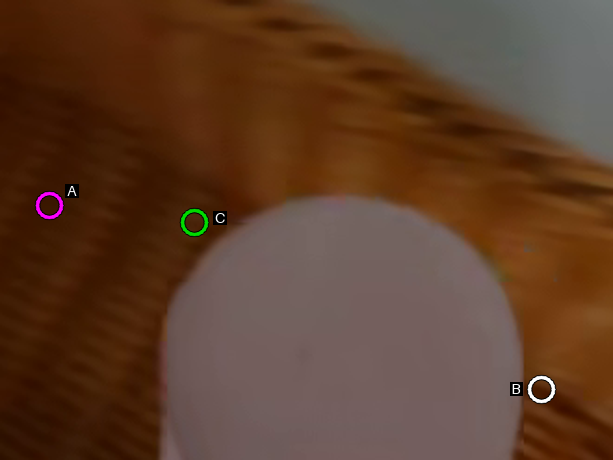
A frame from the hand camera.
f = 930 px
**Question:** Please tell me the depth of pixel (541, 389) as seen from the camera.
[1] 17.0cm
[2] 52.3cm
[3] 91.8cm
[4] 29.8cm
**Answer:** [4]

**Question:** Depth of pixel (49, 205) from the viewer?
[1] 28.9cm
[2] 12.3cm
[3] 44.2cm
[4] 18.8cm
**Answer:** [1]

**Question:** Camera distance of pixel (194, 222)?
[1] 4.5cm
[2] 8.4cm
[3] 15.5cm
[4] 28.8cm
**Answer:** [4]

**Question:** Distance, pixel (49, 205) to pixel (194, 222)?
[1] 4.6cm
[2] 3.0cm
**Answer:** [1]

